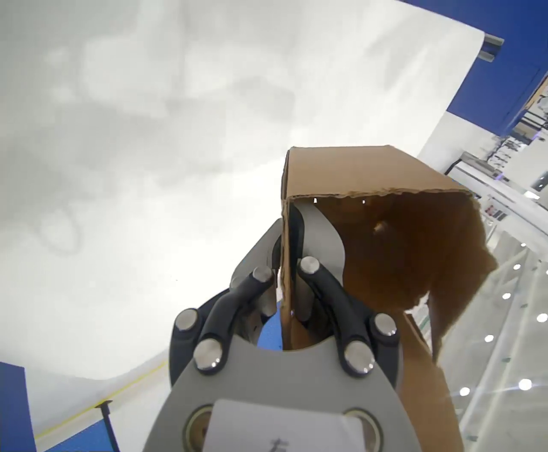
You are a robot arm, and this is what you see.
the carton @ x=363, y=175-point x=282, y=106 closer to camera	The carton @ x=363, y=175.
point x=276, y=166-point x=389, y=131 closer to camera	Point x=276, y=166.
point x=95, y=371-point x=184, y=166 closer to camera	Point x=184, y=166.
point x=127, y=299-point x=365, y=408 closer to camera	Point x=365, y=408.
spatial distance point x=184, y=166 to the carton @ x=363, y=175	0.172 metres.
